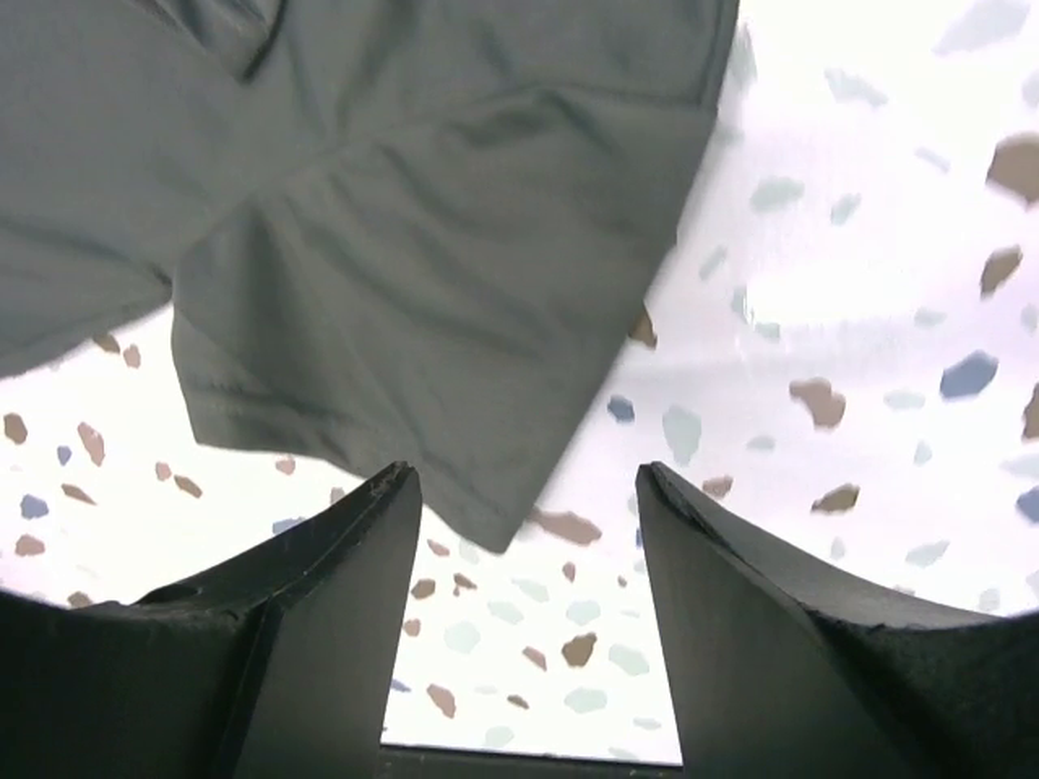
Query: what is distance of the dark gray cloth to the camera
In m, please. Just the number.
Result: 0.203
